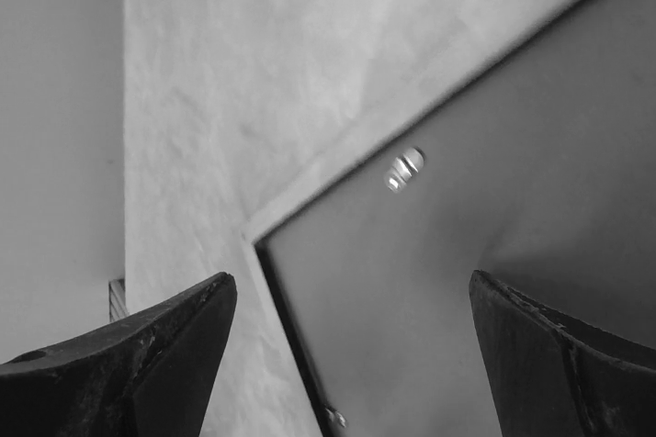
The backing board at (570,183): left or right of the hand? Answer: right
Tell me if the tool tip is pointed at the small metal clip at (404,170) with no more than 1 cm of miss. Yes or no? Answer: no
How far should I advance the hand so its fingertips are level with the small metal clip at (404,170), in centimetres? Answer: 5.2 cm
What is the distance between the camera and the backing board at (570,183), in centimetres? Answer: 12.8 cm
